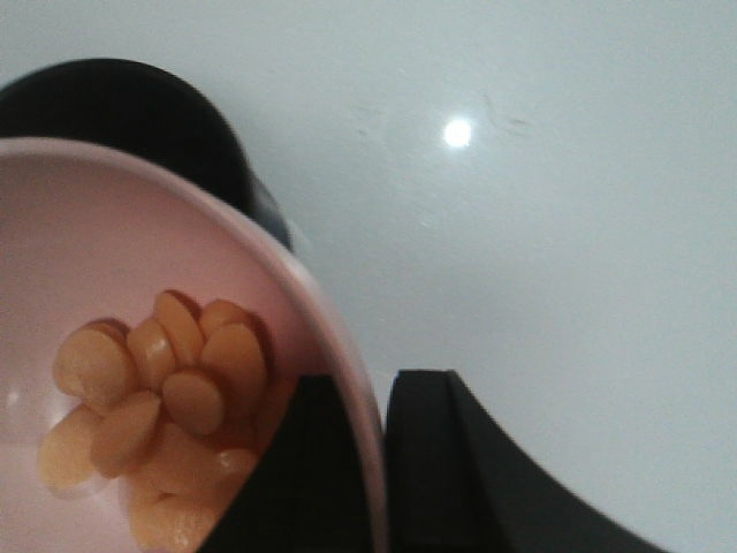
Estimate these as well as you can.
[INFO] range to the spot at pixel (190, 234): 14.0 centimetres
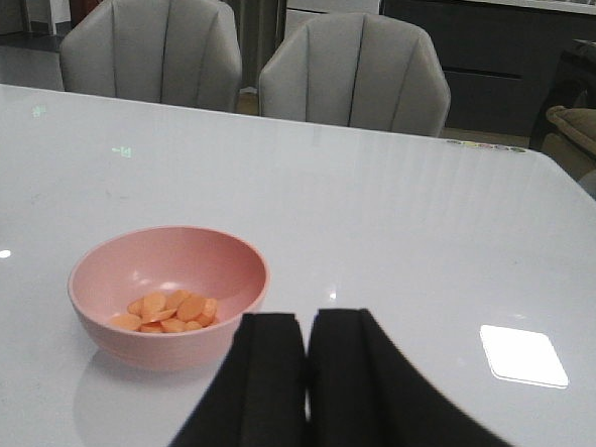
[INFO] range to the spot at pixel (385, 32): 129.0 centimetres
